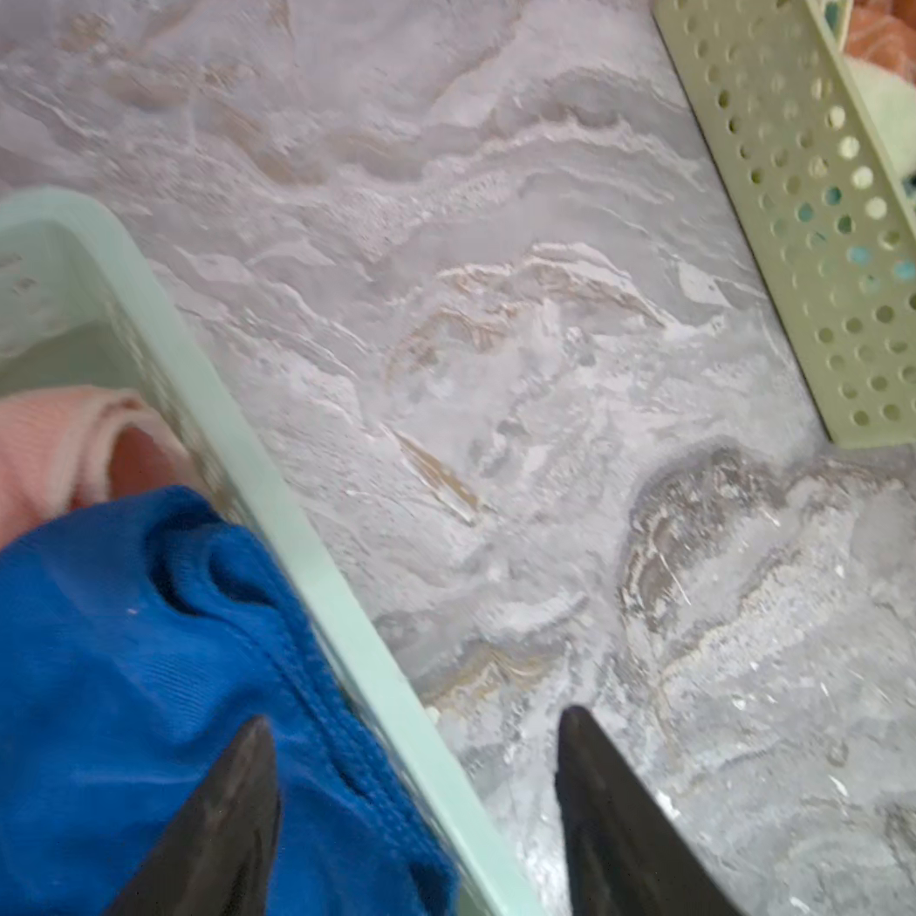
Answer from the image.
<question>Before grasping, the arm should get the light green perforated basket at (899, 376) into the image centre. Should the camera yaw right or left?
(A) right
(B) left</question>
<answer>A</answer>
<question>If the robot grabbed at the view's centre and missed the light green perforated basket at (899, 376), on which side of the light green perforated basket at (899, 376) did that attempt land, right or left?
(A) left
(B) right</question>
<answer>A</answer>
